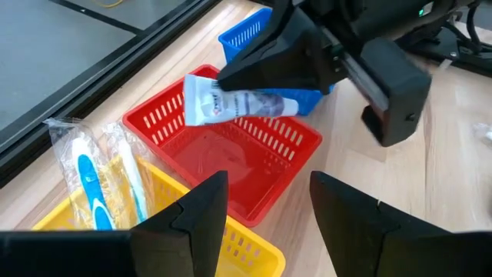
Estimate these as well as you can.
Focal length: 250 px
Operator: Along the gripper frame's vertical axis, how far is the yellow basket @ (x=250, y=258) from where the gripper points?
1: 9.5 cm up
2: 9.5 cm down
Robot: 2
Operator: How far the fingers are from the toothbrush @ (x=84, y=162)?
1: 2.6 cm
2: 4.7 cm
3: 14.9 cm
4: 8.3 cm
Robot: 3
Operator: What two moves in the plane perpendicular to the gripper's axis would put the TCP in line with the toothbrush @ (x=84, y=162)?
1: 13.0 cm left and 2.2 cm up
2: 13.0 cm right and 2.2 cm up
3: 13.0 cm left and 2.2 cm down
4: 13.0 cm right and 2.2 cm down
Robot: 3
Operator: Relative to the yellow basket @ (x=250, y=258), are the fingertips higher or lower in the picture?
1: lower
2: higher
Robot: 2
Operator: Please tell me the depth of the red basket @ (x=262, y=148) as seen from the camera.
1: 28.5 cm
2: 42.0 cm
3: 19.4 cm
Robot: 1
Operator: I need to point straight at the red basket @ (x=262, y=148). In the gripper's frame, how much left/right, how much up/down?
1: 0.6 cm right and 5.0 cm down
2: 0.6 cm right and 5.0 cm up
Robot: 1
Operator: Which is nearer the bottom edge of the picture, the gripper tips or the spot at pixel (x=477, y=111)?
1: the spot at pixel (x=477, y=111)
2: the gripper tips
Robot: 2
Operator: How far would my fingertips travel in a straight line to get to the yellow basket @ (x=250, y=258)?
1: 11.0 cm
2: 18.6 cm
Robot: 1
